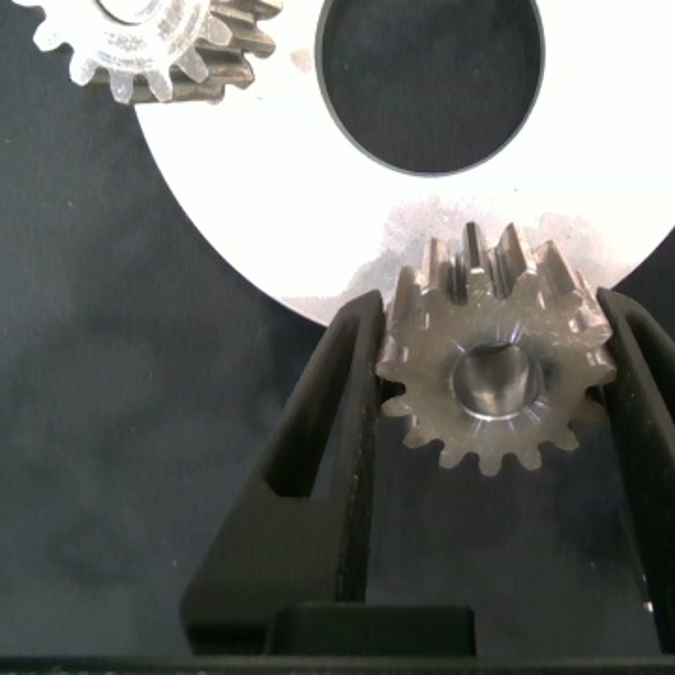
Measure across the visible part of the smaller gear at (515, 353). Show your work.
Physical size ≈ 3.9 cm
Edge pixels: (388, 328), (614, 373)
Apparent size = sqrt((614 - 388)^2 + (373 - 328)^2) = 230 px
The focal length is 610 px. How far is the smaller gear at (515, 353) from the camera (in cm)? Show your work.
Distance from the camera = focal length * physical size / apparent size = 610 * 3.9 / 230 = 10.3 cm
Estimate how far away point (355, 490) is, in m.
0.079
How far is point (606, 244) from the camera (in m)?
0.144
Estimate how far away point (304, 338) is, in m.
0.167
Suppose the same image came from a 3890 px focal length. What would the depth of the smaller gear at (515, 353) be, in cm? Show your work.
Distance from the camera = focal length * physical size / apparent size = 3890 * 3.9 / 230 = 66.0 cm
